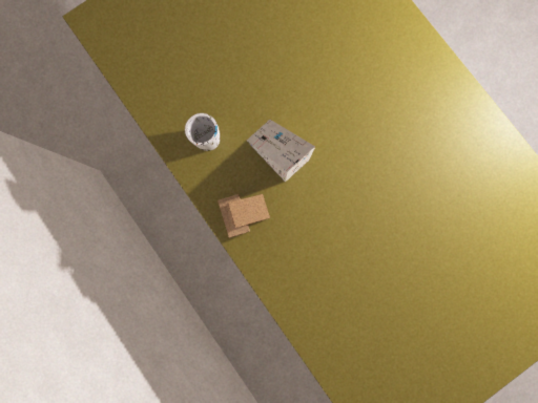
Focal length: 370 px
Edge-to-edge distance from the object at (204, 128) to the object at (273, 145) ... 0.051 m
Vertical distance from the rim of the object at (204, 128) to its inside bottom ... 0.060 m
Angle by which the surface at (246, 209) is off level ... 27°
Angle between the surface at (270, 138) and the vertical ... 46°
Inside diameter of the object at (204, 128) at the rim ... 0.049 m
